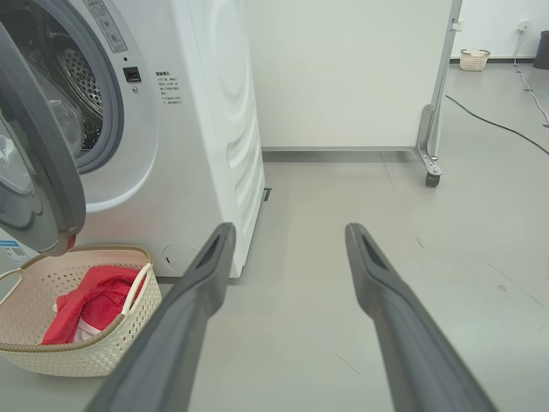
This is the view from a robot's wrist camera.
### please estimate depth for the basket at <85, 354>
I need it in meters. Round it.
0.40 m

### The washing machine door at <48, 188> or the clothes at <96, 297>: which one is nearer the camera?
the washing machine door

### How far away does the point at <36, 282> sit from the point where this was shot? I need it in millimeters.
541 mm

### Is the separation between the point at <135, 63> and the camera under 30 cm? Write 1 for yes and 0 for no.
0

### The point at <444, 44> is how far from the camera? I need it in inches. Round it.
31 in

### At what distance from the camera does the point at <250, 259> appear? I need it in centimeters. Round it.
69 cm

